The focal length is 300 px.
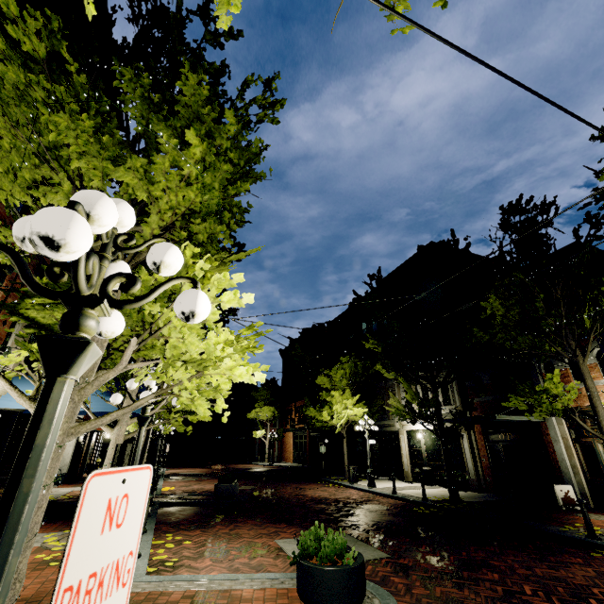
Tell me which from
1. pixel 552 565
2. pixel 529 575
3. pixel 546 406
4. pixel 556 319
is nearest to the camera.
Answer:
pixel 529 575

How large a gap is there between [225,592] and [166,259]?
5549 mm

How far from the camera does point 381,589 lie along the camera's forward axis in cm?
478

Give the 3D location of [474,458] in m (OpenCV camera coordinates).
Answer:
(8.69, 7.88, 15.24)

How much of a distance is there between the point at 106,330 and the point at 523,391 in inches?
521

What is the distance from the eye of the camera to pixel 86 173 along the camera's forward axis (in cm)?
377

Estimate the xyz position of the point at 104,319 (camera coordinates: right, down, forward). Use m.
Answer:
(-1.55, 0.14, 2.38)

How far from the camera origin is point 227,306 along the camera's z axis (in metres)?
3.61

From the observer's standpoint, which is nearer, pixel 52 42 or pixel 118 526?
pixel 118 526

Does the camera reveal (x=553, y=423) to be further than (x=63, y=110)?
Yes

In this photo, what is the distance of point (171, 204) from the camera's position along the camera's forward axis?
4449 mm

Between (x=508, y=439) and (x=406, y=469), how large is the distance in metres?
7.24

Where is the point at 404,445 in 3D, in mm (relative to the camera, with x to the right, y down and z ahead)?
(6728, 9457, 19844)

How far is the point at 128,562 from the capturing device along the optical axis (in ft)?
2.98

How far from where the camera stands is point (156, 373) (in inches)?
149

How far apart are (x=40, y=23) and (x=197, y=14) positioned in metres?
2.75

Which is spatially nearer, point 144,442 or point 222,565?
point 222,565

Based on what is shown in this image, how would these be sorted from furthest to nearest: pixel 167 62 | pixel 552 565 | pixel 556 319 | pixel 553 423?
pixel 553 423 > pixel 556 319 > pixel 552 565 > pixel 167 62

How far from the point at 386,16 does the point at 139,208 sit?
4.16 metres

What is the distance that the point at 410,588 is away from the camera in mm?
5184

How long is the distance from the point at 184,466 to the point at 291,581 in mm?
33189

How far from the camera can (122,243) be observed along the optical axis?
15.7 feet

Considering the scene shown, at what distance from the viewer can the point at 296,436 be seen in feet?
121
